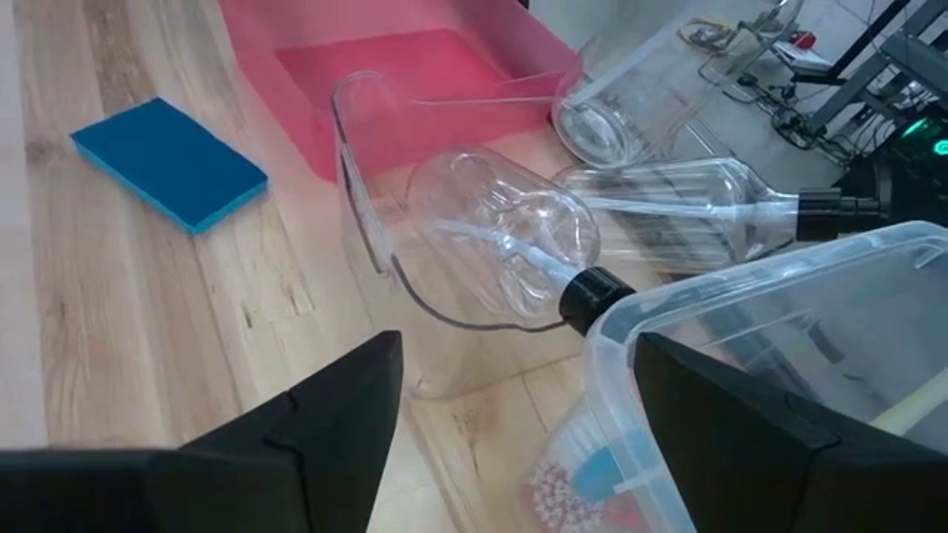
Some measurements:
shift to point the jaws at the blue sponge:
0.226 meters left, 0.022 meters up
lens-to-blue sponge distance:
0.316 meters
